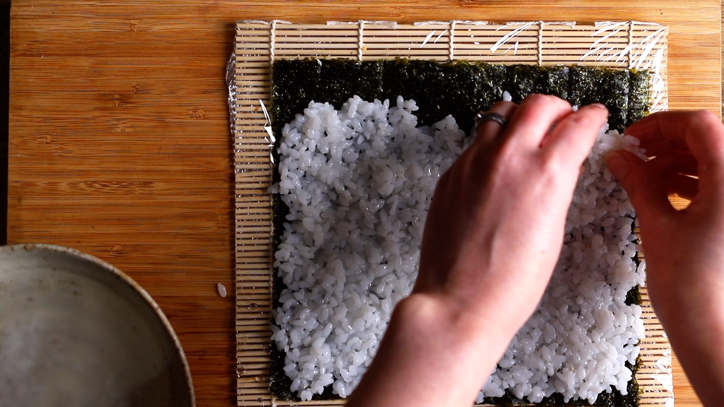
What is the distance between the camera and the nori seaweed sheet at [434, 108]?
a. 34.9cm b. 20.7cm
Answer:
a. 34.9cm
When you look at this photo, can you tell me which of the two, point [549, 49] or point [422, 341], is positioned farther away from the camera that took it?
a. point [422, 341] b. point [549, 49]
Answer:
b. point [549, 49]
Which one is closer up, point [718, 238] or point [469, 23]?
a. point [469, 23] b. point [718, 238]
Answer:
b. point [718, 238]
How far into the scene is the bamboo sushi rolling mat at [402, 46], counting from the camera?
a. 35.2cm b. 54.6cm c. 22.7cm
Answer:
a. 35.2cm
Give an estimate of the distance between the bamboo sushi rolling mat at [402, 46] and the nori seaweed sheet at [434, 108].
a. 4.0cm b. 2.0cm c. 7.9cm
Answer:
a. 4.0cm
